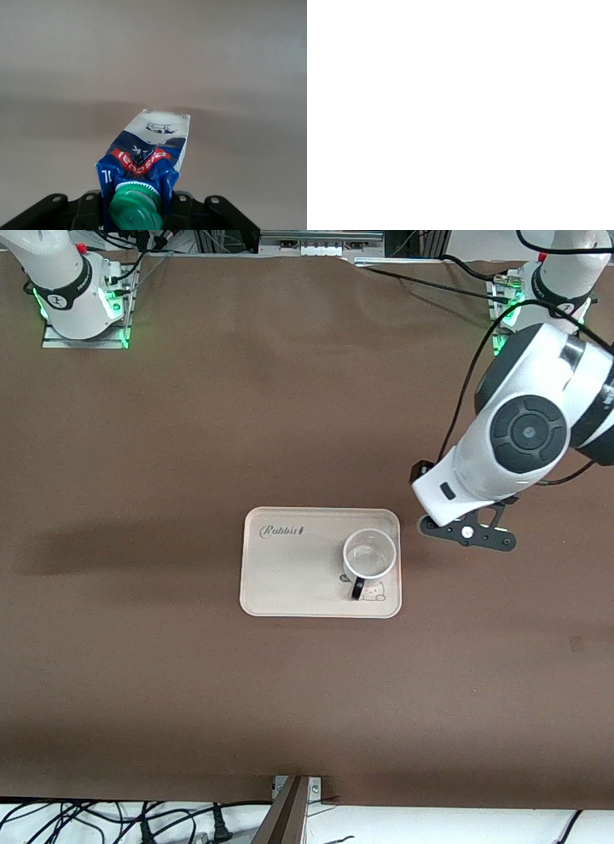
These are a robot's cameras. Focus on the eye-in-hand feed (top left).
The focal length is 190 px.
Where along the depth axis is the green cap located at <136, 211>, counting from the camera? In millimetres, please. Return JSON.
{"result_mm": 102}

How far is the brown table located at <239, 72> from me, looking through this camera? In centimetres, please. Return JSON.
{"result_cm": 40.9}

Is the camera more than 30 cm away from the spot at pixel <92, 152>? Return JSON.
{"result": true}

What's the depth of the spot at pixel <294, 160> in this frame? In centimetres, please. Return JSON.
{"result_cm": 47.5}

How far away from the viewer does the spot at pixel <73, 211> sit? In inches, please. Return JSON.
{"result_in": 4.1}

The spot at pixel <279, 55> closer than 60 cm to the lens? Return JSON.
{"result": true}

